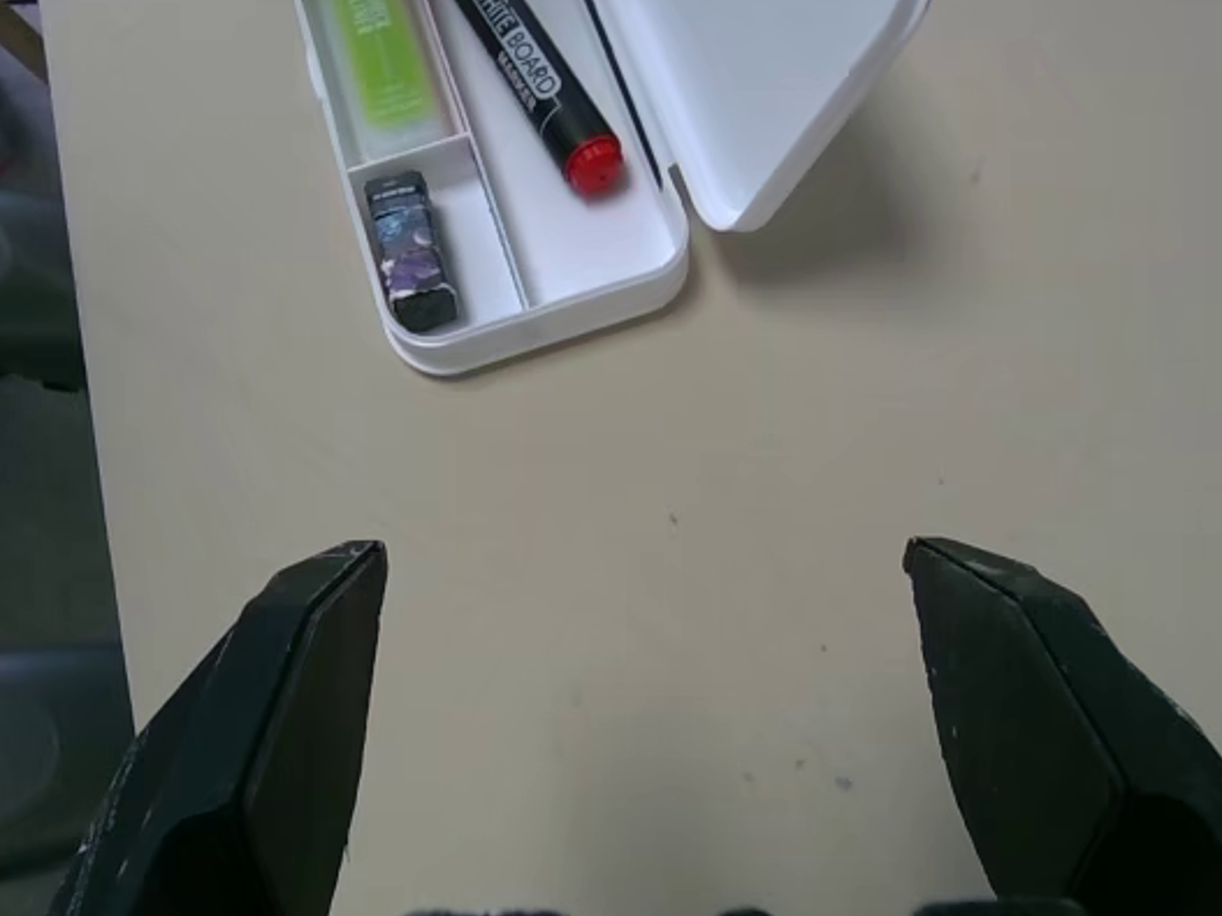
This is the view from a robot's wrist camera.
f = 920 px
Question: How wide do my fingers need to spread to hold the small dark block? A rough figure will do.
Answer: About 2cm, judging by the image.

Question: What is the distance between the camera and the small dark block? A rough figure will do.
Answer: 25cm, roughly.

